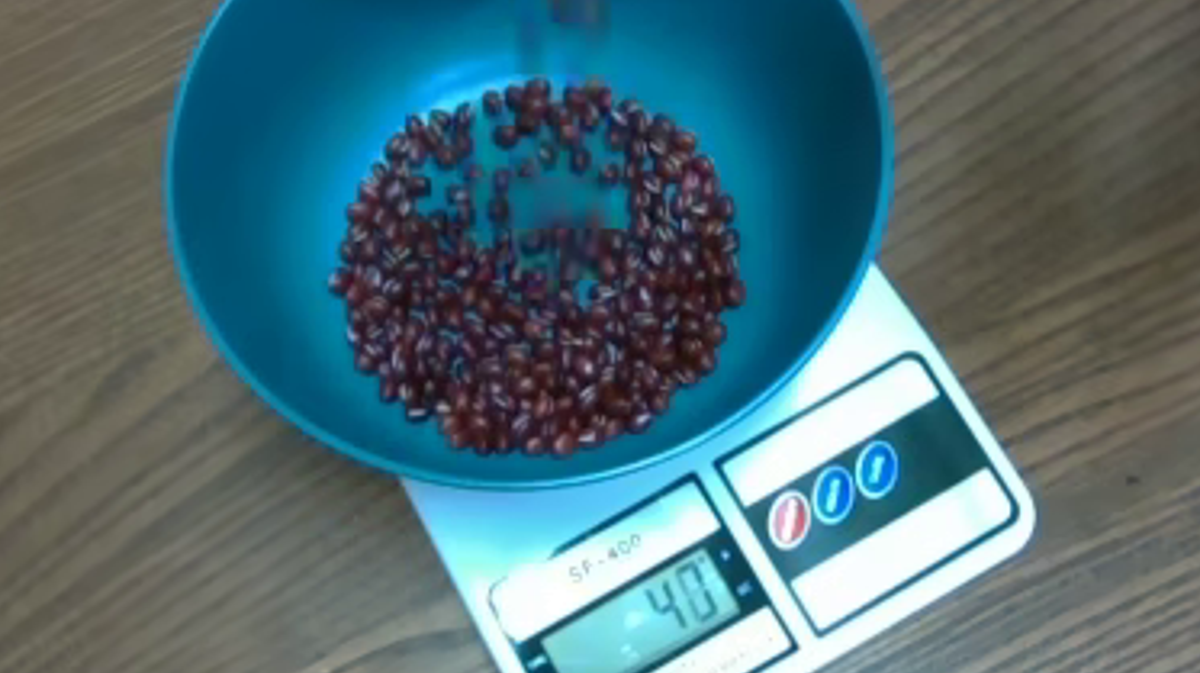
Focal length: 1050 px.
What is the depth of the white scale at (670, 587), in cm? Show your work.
Actual size ≈ 15.1 cm
Edge pixels: (489, 646), (960, 387)
Size in pixels = sqrt((960 - 489)^2 + (646 - 387)^2) = 538 px
Distance = focal length * actual size / size in pixels = 1050 * 15.1 / 538 = 29.5 cm
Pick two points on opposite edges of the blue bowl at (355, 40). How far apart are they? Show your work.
Actual size ≈ 16.3 cm
Edge pixels: (165, 181), (885, 204)
Size in pixels = sqrt((885 - 165)^2 + (204 - 181)^2) = 720 px
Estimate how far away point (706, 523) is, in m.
0.291
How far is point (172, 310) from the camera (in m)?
0.349
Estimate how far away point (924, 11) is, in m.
0.358
